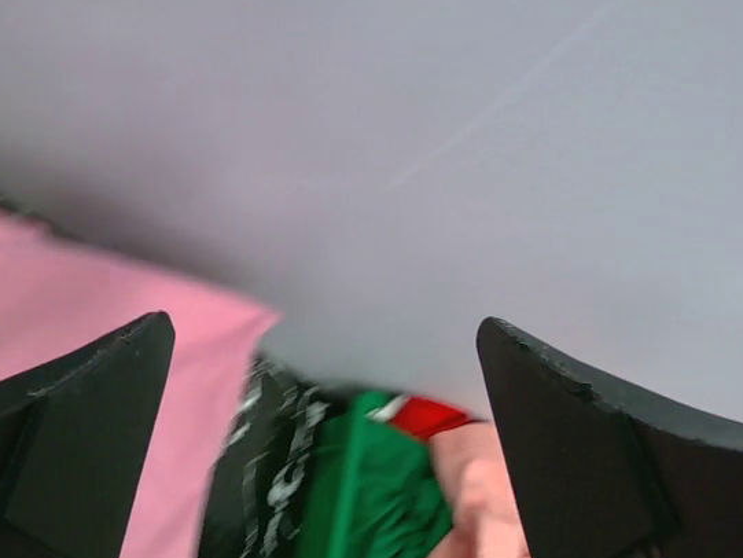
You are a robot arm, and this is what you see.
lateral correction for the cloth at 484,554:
Right
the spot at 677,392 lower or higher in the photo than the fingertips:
Lower
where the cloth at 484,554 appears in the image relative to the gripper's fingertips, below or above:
Below
